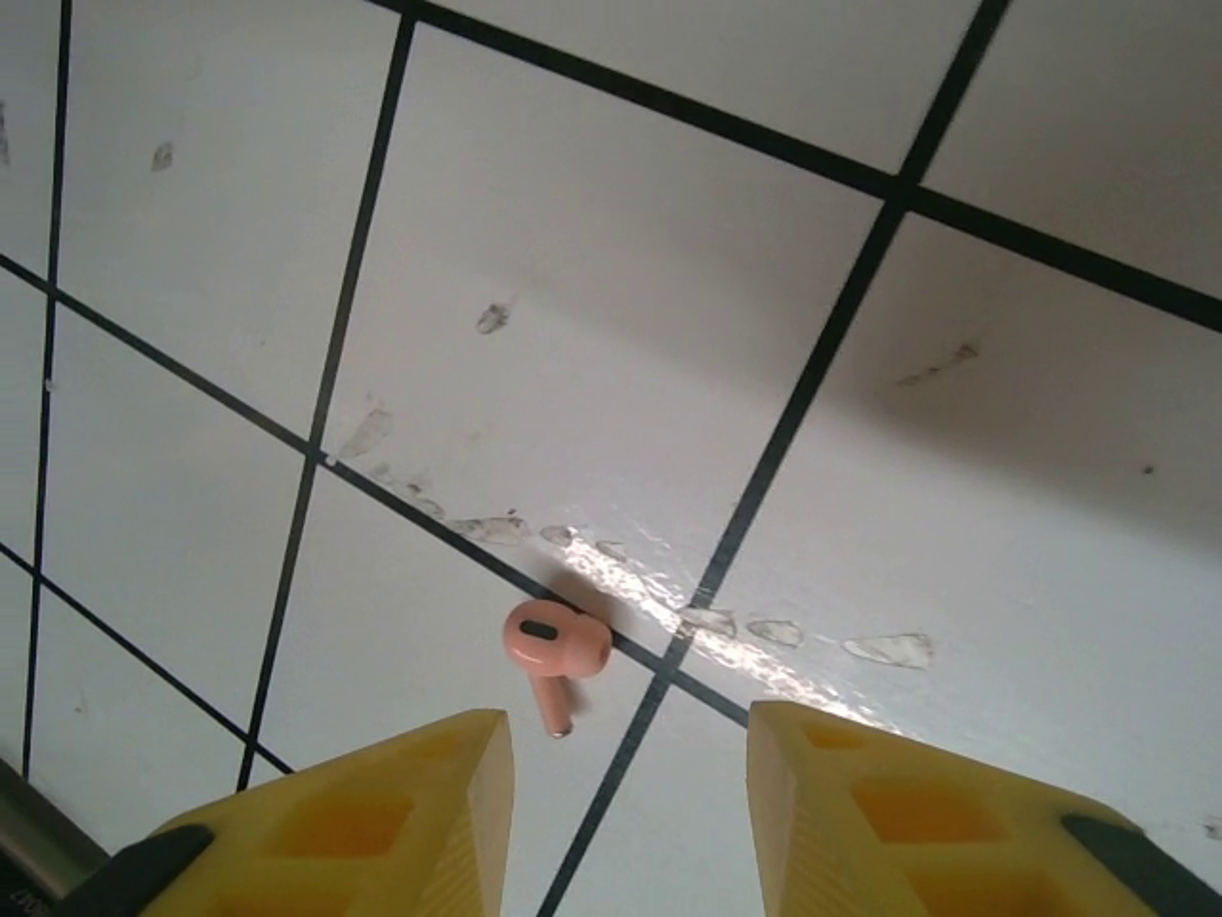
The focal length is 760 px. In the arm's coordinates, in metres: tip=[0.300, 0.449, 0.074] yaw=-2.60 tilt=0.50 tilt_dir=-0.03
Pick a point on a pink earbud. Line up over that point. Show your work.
Pink earbud: pixel (554, 640)
Where the gripper would land: (750, 589)
Error right in the image ≈ -0.037 m
Error up in the image ≈ -0.011 m
Image right, in the arm's axes = (cos(yaw), sin(yaw)) = (cos(-2.60), sin(-2.60)) = (-0.857, -0.516)
Image up, in the arm's axes = (-sin(yaw), cos(yaw)) = (0.516, -0.857)
Move = error right × image right + error up × image up = -0.037 × (-0.857, -0.516) + (-0.011) × (0.516, -0.857) = (0.026, 0.029) m
Target = tip + move = (0.300, 0.449) + (0.026, 0.029) = (0.326, 0.478) m
Length of the move = √(0.026² + 0.029²) = 0.039 m
Already lined up (within 0.02 m)? 0.039 ≥ 0.02, so no
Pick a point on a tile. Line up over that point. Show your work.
Tile: pixel (222, 119)
Where the gripper would land: (750, 589)
Error right in the image ≈ -0.122 m
Error up in the image ≈ 0.098 m
Image right, in the arm's axes = (cos(yaw), sin(yaw)) = (cos(-2.60), sin(-2.60)) = (-0.857, -0.516)
Image up, in the arm's axes = (-sin(yaw), cos(yaw)) = (0.516, -0.857)
Move = error right × image right + error up × image up = -0.122 × (-0.857, -0.516) + 0.098 × (0.516, -0.857) = (0.155, -0.021) m
Target = tip + move = (0.300, 0.449) + (0.155, -0.021) = (0.455, 0.428) m
Length of the move = √(0.155² + (-0.021)²) = 0.156 m
Already lined up (within 0.02 m)? 0.156 ≥ 0.02, so no
